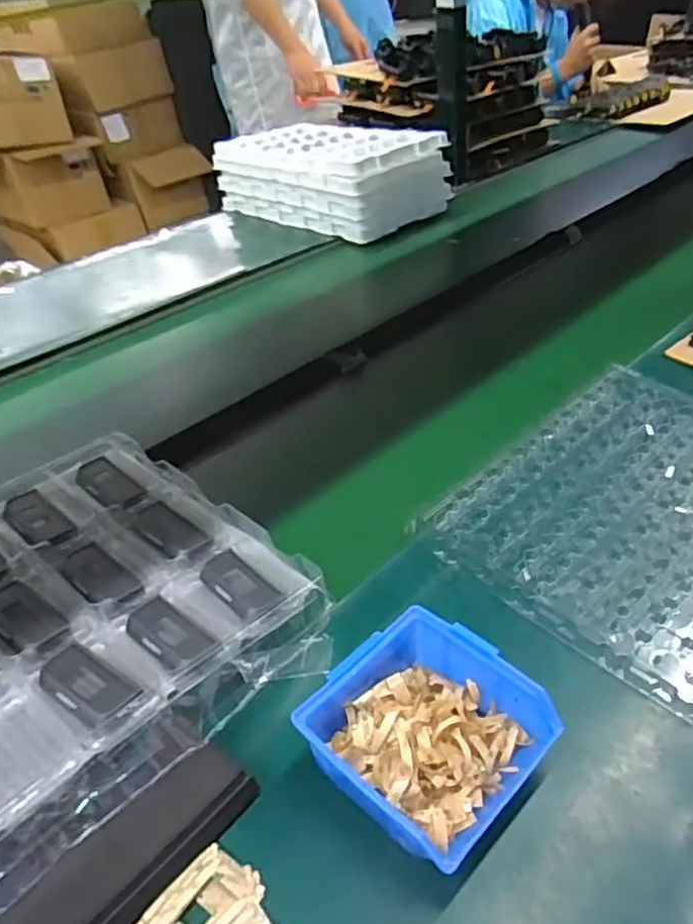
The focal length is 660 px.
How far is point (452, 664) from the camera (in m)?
0.406
